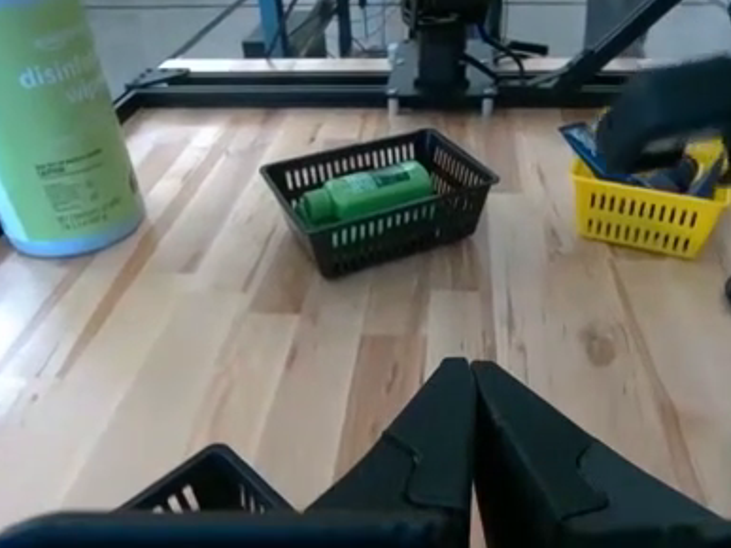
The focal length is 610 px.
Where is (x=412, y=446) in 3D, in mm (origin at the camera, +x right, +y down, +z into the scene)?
(6, 20, 72)

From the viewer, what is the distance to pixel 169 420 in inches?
13.98

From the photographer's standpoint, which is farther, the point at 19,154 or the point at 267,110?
the point at 267,110

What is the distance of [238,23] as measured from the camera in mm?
4025

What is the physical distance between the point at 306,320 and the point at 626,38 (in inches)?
19.04

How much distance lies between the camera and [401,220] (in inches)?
17.25

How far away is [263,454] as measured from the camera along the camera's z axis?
330 mm

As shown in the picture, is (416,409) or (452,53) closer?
(416,409)

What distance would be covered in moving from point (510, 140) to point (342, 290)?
11.57 inches

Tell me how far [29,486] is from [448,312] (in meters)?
0.261

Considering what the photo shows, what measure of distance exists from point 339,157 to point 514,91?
0.290 metres

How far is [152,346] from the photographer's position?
409 millimetres

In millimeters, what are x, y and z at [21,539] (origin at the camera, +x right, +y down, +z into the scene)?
(-19, 15, 36)

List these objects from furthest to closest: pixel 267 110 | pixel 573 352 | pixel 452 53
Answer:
pixel 267 110
pixel 452 53
pixel 573 352

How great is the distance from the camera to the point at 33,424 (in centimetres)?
36.1

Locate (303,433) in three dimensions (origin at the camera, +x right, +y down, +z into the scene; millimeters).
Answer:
(-34, 88, 339)

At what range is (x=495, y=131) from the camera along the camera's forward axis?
0.653 m

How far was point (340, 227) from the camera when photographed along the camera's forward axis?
0.421m

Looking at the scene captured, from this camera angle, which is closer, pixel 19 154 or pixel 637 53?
pixel 19 154

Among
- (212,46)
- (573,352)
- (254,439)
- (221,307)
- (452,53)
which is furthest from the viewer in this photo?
(212,46)

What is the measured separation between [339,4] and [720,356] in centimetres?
261.2

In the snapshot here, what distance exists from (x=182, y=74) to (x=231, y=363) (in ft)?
1.770

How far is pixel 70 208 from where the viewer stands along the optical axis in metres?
0.481
